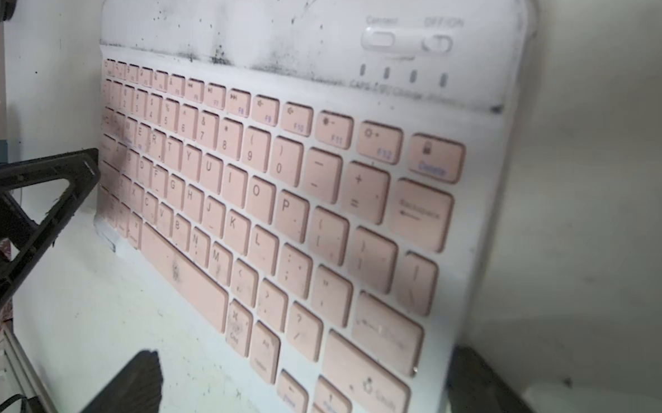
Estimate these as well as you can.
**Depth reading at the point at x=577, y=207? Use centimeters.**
8.4

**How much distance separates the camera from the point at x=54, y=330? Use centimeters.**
37.9

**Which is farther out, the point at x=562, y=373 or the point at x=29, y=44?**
point at x=29, y=44

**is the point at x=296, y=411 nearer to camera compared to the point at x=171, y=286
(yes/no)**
Yes.

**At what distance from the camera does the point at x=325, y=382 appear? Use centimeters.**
13.2

